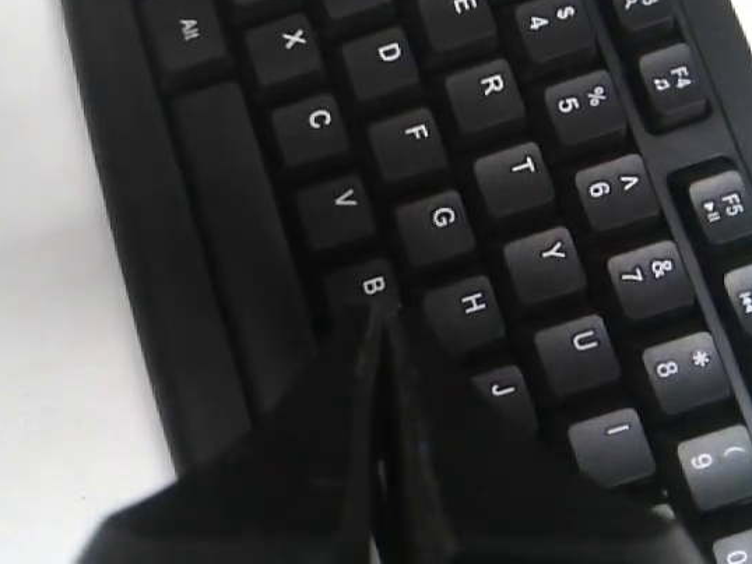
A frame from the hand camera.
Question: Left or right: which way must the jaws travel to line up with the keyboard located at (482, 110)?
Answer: Right.

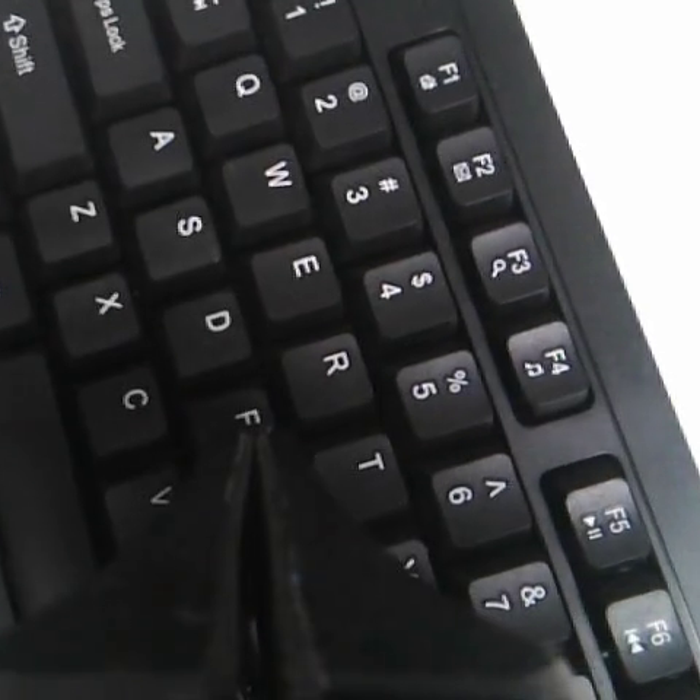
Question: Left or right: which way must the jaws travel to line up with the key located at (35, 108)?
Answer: Left.

